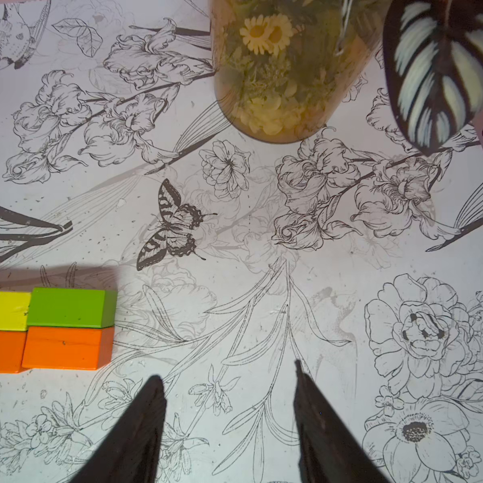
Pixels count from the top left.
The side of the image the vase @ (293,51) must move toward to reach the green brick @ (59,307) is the left.
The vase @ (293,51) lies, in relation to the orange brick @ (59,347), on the right side of it in the image.
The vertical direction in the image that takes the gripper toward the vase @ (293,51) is up.
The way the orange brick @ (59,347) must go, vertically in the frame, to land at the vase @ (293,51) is up.
